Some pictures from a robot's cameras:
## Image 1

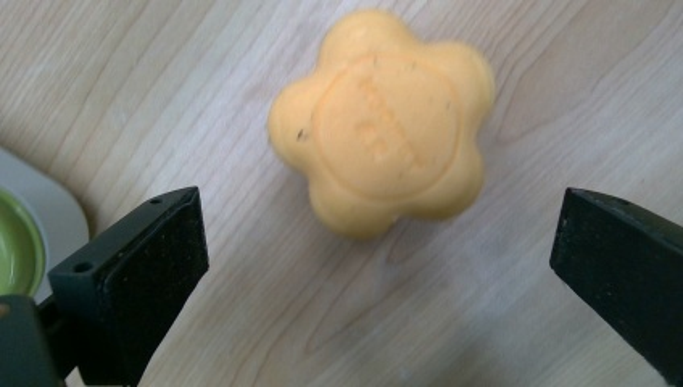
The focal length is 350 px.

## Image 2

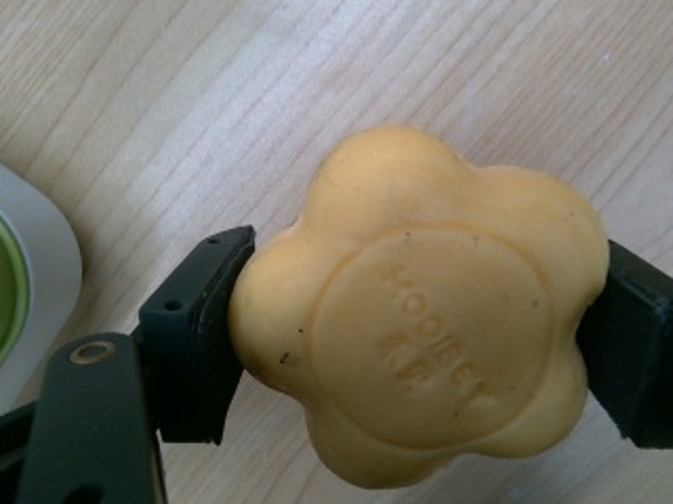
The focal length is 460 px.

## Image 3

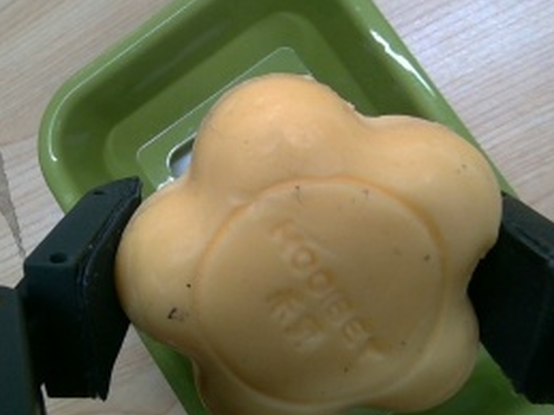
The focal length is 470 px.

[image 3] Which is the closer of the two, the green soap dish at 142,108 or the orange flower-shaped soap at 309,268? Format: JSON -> {"result": "orange flower-shaped soap"}
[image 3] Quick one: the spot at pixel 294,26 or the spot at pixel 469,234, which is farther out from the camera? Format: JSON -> {"result": "spot at pixel 294,26"}
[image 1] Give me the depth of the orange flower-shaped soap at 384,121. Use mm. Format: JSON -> {"result_mm": 88}
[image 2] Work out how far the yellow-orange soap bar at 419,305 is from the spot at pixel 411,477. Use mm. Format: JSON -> {"result_mm": 31}
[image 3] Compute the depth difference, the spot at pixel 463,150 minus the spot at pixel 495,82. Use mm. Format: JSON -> {"result_mm": -70}
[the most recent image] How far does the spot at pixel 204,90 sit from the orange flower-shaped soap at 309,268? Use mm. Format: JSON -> {"result_mm": 87}
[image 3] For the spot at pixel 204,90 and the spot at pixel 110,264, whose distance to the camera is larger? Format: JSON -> {"result": "spot at pixel 204,90"}
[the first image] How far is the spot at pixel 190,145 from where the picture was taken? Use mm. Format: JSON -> {"result_mm": 130}
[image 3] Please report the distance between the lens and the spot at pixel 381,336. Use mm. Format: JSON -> {"result_mm": 72}
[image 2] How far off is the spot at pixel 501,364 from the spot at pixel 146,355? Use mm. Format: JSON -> {"result_mm": 55}
